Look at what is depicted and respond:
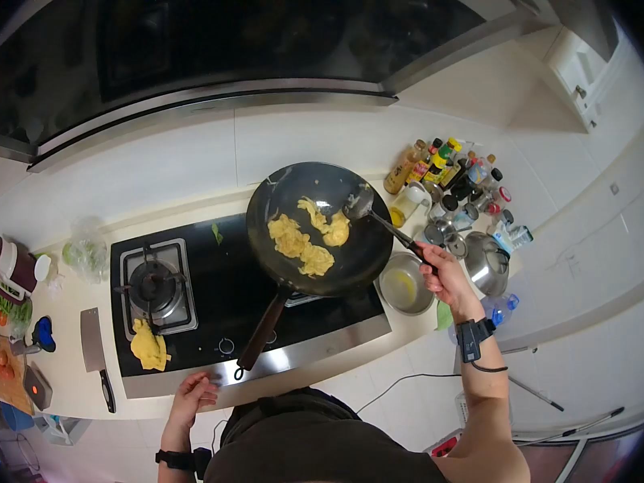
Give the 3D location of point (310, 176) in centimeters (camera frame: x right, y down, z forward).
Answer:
(-3.2, -17.5, 65.7)

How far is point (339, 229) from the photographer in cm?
66.4

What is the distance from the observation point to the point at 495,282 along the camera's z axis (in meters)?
0.826

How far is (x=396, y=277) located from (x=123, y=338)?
80.3 cm

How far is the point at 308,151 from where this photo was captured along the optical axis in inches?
29.43

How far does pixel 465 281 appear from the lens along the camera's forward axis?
15.29 inches

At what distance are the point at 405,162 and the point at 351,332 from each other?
2.070 feet

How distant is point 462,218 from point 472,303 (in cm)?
61.1

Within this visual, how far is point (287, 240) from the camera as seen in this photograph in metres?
0.617

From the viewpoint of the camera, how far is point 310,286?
0.597m

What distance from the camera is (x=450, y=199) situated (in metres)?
0.799

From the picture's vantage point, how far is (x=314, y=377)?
0.539 m

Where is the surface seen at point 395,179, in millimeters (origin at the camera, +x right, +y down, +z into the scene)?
(268, -225, 853)

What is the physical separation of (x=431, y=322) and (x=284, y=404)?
20.45 inches

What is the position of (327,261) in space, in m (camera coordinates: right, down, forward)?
(0.013, 0.051, 0.622)

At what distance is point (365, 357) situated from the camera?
60.0cm

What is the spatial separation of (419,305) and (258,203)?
53.8 centimetres
